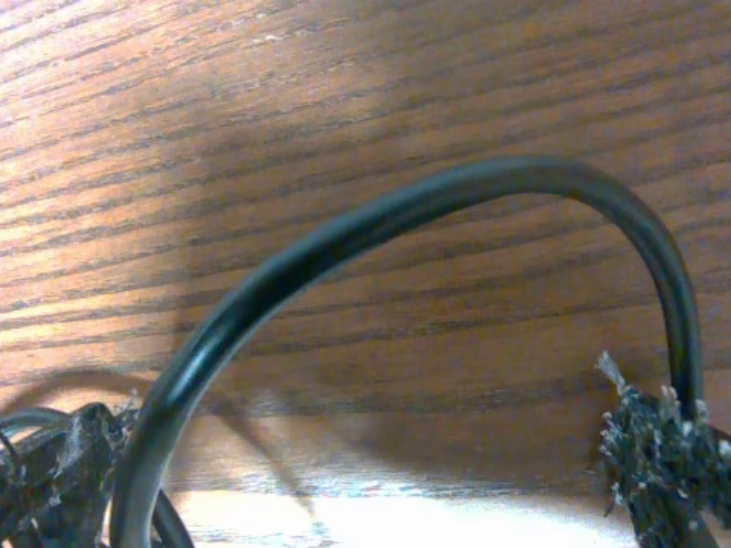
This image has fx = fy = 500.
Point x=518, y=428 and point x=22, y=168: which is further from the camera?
point x=22, y=168

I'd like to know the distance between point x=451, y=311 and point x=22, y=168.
Straight line: 0.114 metres.

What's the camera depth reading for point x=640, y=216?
The camera is 0.095 metres from point x=640, y=216.

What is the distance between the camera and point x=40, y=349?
That's 0.122 metres.

